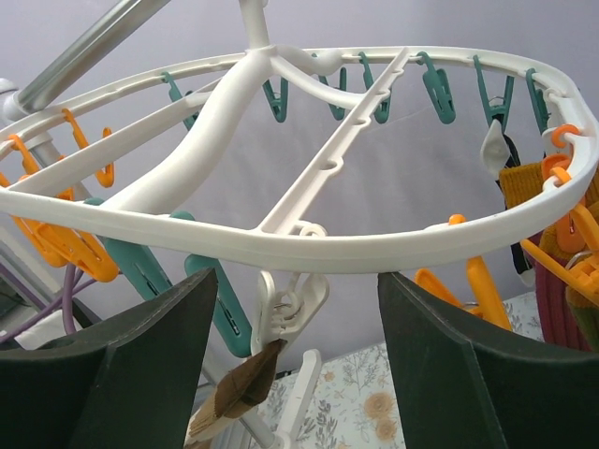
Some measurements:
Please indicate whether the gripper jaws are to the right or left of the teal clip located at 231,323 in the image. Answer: right
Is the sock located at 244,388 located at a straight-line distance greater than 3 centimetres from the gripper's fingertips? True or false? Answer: true
